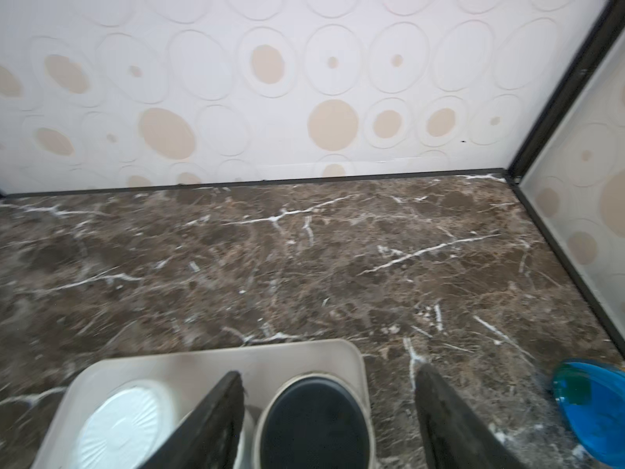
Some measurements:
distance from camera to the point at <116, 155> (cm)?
about 58.8 cm

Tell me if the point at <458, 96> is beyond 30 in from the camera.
no

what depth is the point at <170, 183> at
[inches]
about 25.2 in

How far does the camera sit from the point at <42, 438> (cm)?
about 34.4 cm

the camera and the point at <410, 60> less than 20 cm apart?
no

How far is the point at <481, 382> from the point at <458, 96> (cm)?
about 46.1 cm

